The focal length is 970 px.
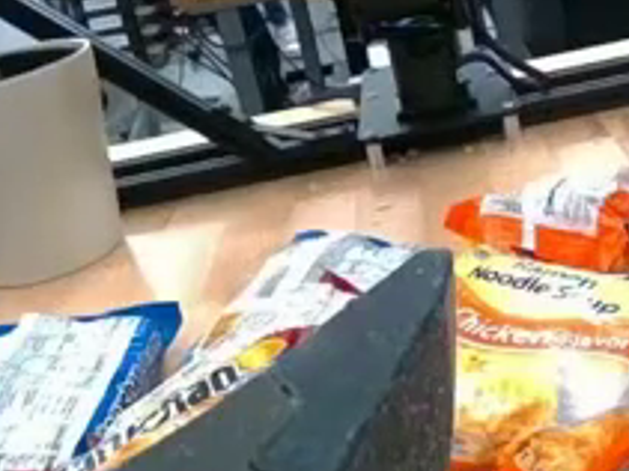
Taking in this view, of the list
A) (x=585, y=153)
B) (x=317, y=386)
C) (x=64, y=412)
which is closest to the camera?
(x=317, y=386)

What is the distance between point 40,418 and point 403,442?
397 mm

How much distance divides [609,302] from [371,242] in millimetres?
181

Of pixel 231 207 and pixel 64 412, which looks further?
pixel 231 207

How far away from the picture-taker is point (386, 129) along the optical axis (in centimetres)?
73.2

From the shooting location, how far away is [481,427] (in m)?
0.302

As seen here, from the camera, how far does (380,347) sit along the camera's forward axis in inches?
3.24

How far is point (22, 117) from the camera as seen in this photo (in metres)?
0.645

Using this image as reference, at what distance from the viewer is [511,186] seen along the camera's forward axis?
2.069 ft

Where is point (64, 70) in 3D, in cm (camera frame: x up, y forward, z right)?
(10.8, 65.7, -15.7)

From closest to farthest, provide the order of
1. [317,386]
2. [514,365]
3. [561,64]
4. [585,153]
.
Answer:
[317,386] < [514,365] < [585,153] < [561,64]

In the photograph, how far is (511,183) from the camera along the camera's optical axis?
2.087ft

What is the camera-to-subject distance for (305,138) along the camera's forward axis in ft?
2.481

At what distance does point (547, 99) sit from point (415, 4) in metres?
0.127

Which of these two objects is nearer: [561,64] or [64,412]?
[64,412]

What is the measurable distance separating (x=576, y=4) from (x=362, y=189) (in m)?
2.052

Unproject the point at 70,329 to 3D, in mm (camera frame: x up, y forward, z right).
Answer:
(-45, 512, -116)

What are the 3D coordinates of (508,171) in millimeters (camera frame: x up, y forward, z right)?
(44, 660, 135)

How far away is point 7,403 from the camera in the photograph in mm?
468

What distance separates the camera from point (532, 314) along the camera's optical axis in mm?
331

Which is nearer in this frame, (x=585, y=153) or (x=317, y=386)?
(x=317, y=386)

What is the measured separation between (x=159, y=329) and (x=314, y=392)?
449mm
